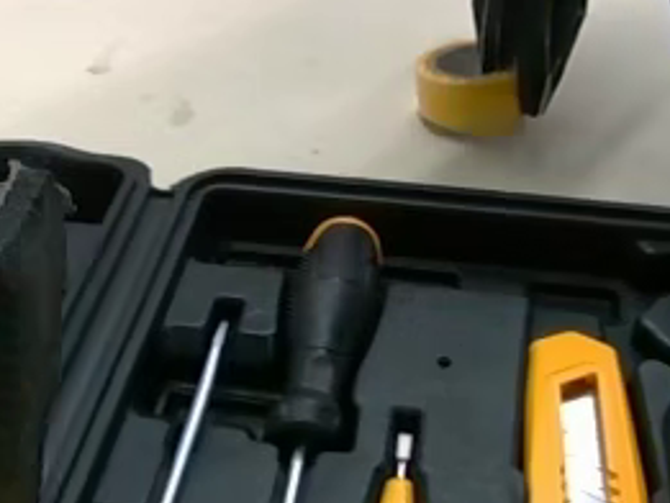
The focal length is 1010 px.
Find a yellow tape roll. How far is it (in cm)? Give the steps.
Position in the image: (465, 101)
Opposite edges: (417, 88), (514, 88)
Size in the image = 514 - 417 = 97 px
Actual size ≈ 3.8 cm
Distance from the camera = focal length · actual size / size in the image = 1010 · 3.8 / 97 = 39.6 cm
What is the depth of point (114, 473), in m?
0.239
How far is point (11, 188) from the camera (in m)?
0.088
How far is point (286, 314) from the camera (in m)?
0.284
